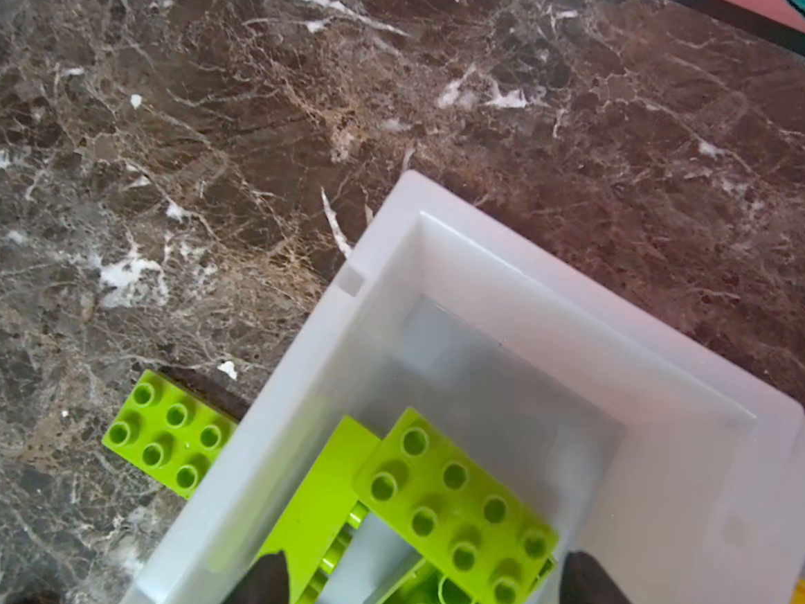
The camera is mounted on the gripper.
The location of the long lime green lego located at [169, 433]: how do I move the green brick located at [450, 509] there, using the camera's left/right, up/down and forward/back? Report lengths in cm. Positive means right and down and forward.
Answer:
[-10.9, -1.2, 3.9]
Is the measured width of the green brick located at [450, 509] below 2 centimeters? Answer yes or no.
Answer:
no
